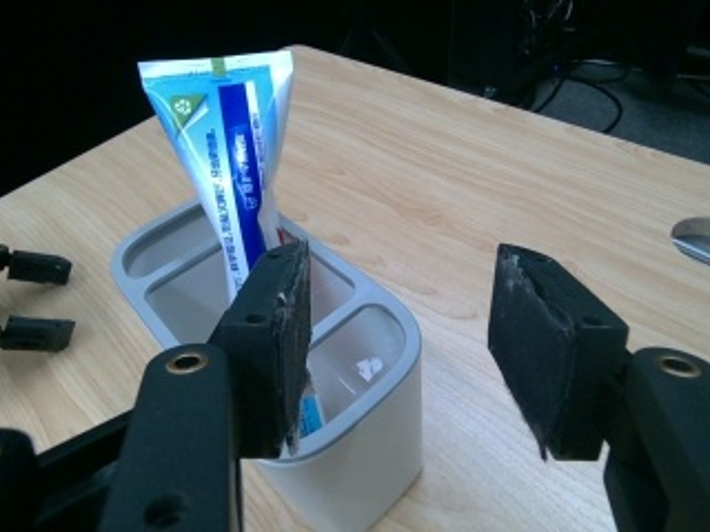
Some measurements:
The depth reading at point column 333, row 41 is 132.1 cm.
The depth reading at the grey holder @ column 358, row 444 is 16.8 cm.
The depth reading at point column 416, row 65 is 150.8 cm.
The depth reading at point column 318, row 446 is 15.0 cm.
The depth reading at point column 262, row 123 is 18.8 cm.
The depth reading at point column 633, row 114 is 153.7 cm.
